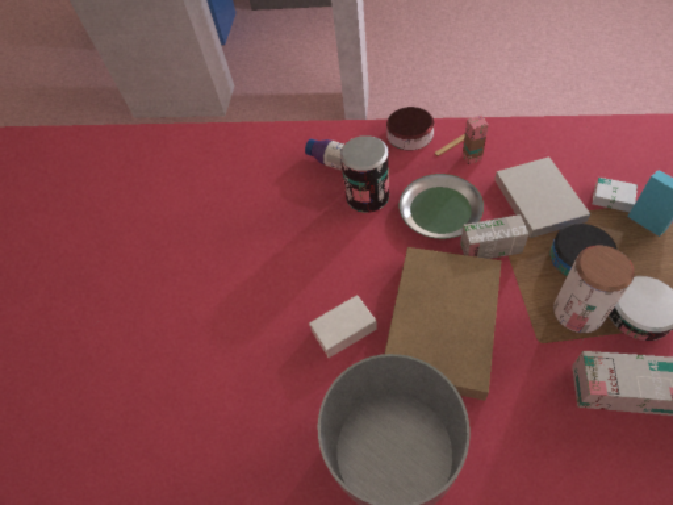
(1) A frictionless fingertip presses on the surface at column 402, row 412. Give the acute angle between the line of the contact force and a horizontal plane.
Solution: 90°
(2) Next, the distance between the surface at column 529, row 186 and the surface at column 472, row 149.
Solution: 11.2 cm
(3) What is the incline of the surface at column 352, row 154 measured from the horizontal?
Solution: 0°
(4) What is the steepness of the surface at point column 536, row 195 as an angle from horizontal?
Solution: 0°
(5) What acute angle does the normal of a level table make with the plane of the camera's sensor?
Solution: 55°
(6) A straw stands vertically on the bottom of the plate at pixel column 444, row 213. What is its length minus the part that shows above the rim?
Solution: 1.3 cm
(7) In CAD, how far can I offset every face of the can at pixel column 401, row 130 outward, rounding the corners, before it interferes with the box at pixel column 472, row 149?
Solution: 6.3 cm
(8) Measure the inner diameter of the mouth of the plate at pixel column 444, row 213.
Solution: 13.2 cm
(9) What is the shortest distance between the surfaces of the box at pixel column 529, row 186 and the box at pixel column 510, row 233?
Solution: 1.9 cm
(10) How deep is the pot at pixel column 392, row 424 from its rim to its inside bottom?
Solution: 11.5 cm
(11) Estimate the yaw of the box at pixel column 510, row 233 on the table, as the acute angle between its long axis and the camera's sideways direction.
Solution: 8°
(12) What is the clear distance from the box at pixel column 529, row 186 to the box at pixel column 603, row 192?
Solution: 2.5 cm
